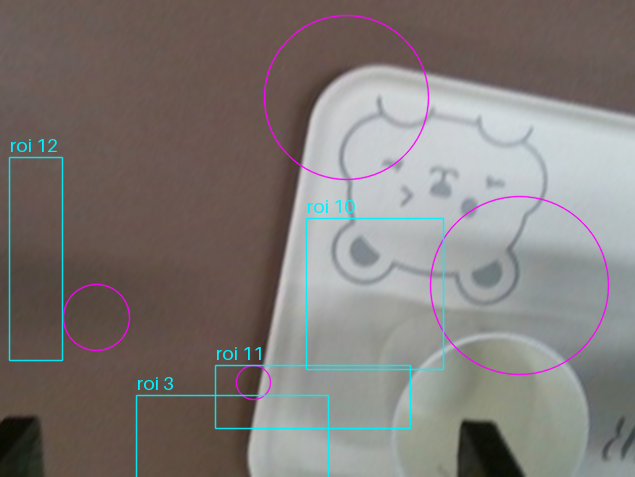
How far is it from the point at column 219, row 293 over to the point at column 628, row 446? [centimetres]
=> about 22.1 centimeters
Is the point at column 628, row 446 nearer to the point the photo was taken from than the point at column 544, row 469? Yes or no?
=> no
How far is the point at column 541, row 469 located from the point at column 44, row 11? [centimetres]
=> about 30.0 centimeters
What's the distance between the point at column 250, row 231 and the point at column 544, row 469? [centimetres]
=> about 16.5 centimeters
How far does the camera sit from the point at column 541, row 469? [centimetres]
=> about 30.5 centimeters
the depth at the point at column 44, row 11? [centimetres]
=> about 32.0 centimeters
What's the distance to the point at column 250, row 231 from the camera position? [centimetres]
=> about 34.1 centimeters
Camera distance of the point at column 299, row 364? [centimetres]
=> about 34.7 centimeters
